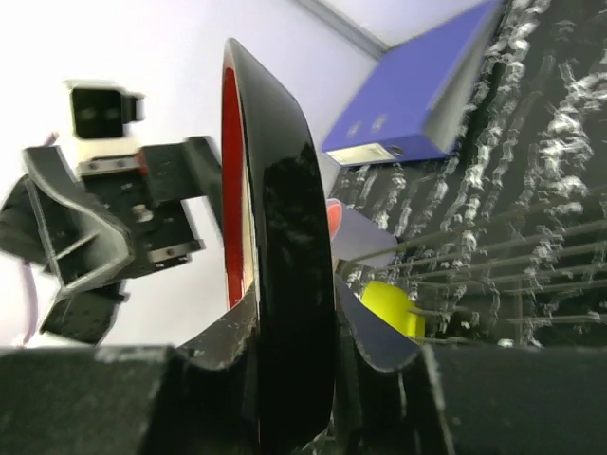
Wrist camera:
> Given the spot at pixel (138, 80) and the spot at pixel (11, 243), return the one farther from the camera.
the spot at pixel (138, 80)
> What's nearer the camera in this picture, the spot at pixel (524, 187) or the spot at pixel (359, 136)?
the spot at pixel (524, 187)
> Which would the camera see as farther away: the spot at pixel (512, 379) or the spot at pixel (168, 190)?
the spot at pixel (168, 190)
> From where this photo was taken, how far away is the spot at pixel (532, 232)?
about 41.8 centimetres
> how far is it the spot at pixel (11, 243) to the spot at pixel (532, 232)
about 51.7 centimetres
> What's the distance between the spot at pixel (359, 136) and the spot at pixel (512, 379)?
about 68.6 centimetres
